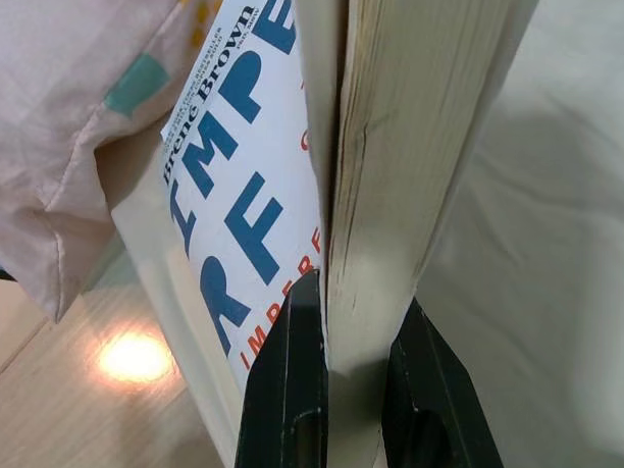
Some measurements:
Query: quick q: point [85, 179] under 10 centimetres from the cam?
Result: Nope
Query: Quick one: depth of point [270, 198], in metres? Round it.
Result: 0.14 metres
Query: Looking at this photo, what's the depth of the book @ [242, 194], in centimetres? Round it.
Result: 15 centimetres
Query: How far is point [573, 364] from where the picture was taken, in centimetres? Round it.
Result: 12 centimetres
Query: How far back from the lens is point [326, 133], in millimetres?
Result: 60 millimetres
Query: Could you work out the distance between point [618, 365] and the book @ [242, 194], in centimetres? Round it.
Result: 13 centimetres
